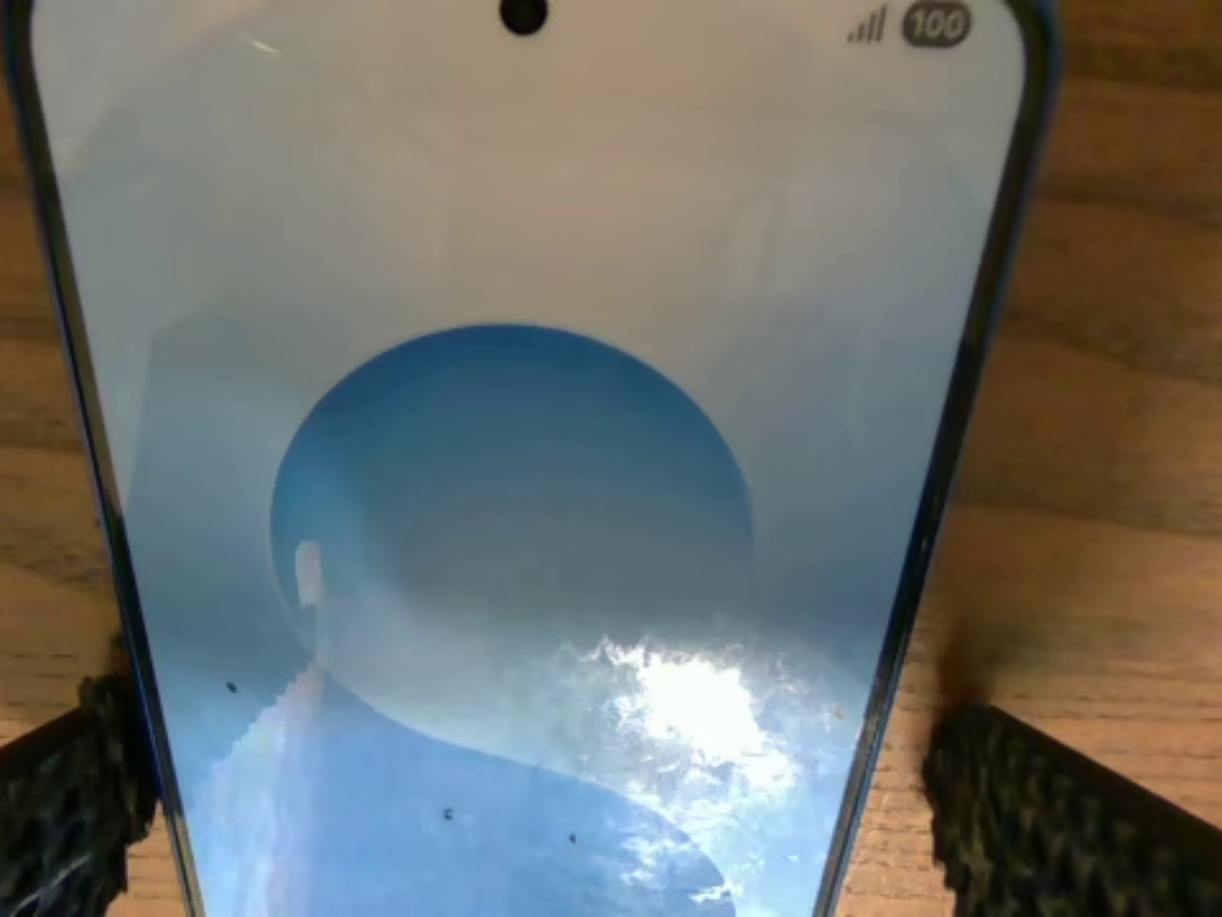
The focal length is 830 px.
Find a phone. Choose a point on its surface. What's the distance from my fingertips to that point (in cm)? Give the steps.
Where the fingertips would meet: pixel (534, 752), depth ≈ 9.5 cm
Phone: pixel (528, 268), depth ≈ 6.3 cm
Ahead = object depth − fingertip depth = 6.3 − 9.5 = -3.2 cm
Right of the fingertips ≈ 0.0 cm
Down from the fingertips ≈ -4.8 cm
Total distance = √(ahead² + right² + down²) = √((-3.2)² + 0.0² + (-4.8)²) = 5.8 cm
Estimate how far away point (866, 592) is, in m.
0.076
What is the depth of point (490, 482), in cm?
7.2
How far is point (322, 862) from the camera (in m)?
0.092
